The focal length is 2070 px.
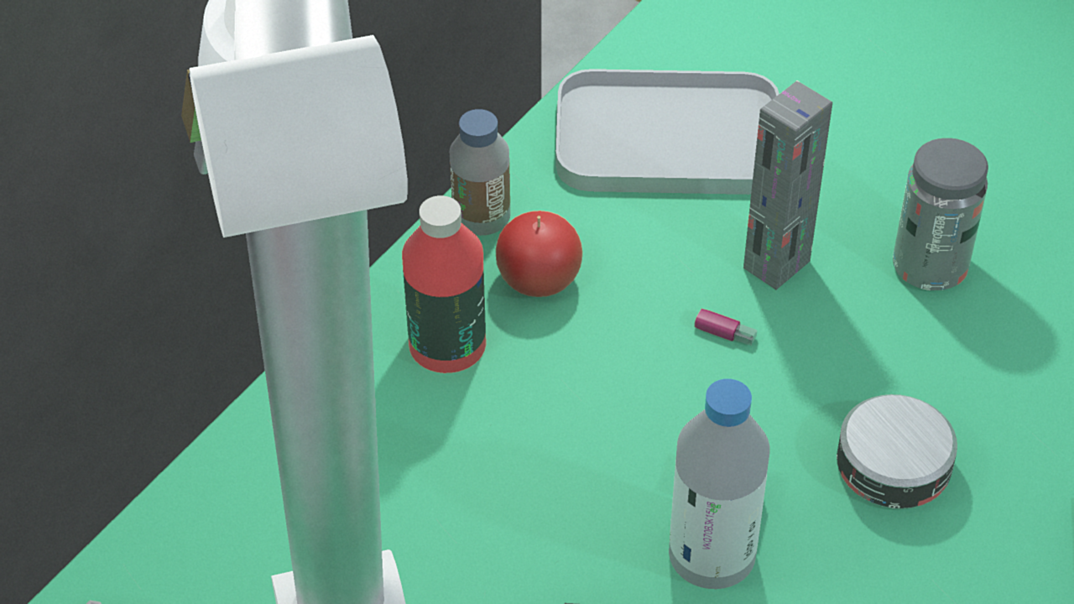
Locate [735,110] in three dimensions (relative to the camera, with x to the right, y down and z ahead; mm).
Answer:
(171, -165, 1784)

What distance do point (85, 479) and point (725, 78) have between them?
73.7 centimetres

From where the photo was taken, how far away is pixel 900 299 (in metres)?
1.65

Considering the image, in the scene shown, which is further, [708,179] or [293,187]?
[708,179]

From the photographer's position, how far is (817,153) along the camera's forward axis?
156.9 centimetres

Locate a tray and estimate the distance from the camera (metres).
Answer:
(659,130), 1.768 metres

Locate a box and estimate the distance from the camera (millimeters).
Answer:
[786,184], 1563 millimeters

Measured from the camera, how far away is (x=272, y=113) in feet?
2.72

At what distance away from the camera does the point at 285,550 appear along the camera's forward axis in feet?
4.88

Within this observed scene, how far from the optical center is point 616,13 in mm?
3160

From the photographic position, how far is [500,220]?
5.537 feet

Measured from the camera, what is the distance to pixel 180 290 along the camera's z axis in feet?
6.58

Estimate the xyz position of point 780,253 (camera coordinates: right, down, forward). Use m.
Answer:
(0.190, -0.038, 1.619)

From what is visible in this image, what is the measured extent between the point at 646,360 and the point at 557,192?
0.19m

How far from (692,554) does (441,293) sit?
0.882ft

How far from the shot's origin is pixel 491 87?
2.37 meters

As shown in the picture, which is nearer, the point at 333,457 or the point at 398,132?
the point at 398,132

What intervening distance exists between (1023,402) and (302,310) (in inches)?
31.59

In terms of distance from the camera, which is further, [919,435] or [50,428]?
[50,428]
